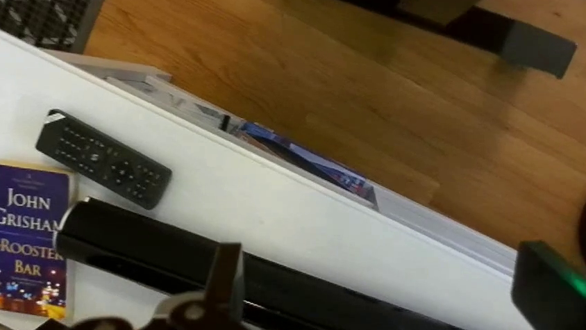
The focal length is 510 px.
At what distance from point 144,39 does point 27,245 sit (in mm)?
755

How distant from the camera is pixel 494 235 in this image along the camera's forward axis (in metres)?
1.214

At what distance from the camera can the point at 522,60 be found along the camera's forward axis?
107.6cm

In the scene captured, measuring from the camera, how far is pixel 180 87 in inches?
50.18

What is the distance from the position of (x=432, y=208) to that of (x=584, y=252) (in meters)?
0.357

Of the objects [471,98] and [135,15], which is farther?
[135,15]

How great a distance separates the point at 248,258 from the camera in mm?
589

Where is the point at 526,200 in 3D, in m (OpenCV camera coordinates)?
(0.543, 0.084, 1.192)

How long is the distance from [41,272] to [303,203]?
1.148 feet

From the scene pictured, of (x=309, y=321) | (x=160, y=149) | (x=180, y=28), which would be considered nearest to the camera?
(x=309, y=321)

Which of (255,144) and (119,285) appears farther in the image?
(255,144)

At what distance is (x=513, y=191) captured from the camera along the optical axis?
46.96 inches

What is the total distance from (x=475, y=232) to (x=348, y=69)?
1.557ft

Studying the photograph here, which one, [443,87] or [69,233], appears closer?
[69,233]

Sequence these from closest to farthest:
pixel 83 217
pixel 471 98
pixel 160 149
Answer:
pixel 83 217
pixel 160 149
pixel 471 98

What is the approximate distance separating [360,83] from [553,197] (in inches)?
20.35

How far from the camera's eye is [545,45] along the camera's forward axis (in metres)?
1.065

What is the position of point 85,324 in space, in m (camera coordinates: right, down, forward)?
(-0.044, 0.034, 0.105)

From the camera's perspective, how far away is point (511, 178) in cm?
118.9

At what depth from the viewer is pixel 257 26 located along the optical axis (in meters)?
1.221

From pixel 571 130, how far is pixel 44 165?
1072mm

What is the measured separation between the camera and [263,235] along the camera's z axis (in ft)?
2.048

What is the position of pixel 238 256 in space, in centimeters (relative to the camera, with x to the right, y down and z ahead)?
(-1.6, 2.7, 14.8)
